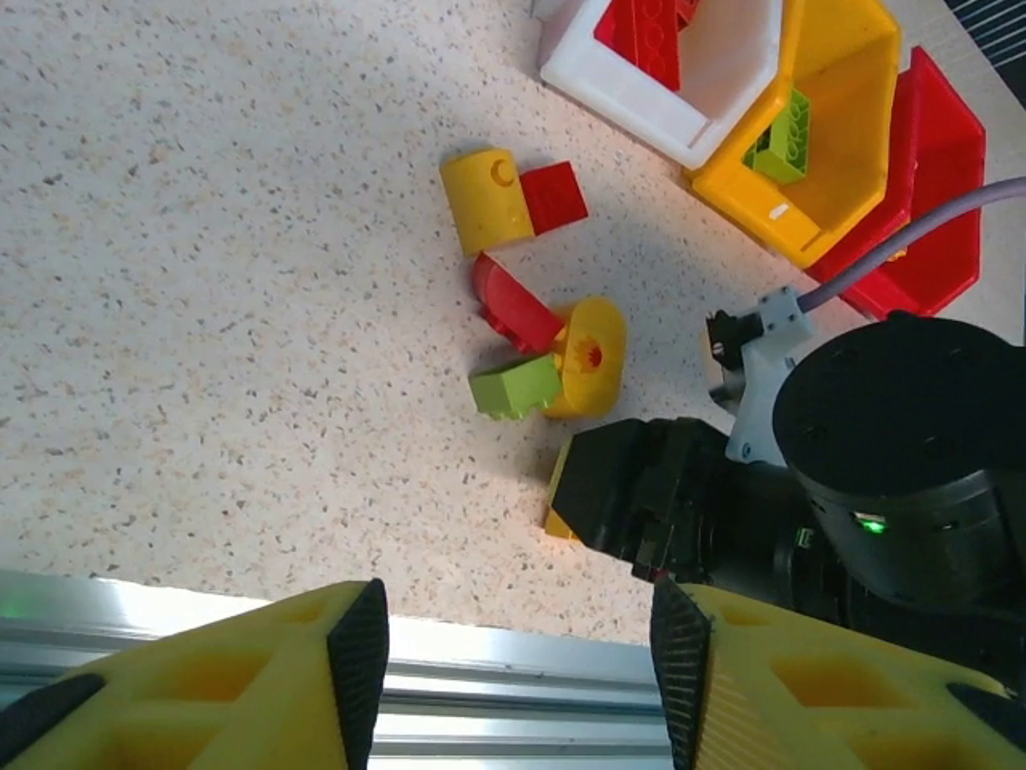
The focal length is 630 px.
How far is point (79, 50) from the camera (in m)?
0.232
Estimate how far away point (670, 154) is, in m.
0.374
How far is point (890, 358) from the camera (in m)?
0.160
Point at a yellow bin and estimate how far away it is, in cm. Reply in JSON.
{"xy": [839, 44], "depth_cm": 45.2}
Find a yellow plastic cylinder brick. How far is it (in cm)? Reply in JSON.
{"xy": [483, 180], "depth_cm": 29.7}
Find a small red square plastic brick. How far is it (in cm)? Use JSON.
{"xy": [553, 193], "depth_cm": 32.4}
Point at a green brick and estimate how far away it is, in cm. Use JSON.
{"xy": [507, 392], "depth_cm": 29.1}
